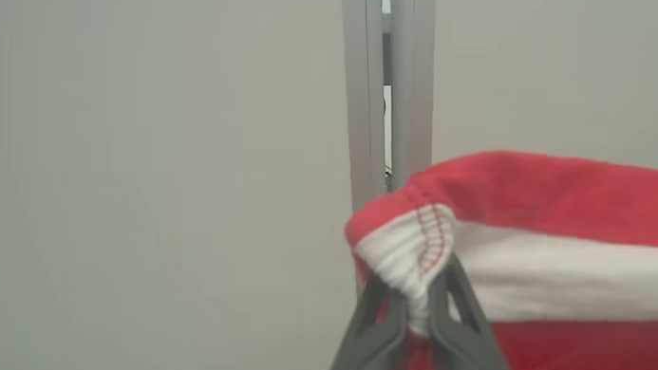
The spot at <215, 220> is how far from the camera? The depth is 16.6 in.
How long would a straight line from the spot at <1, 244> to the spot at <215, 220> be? It comes to 6.2 in.
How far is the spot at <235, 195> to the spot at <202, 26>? ~5.3 in
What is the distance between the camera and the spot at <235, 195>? Its depth is about 16.6 in.
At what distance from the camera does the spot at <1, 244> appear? The depth is 15.9 in.
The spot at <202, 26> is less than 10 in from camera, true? No
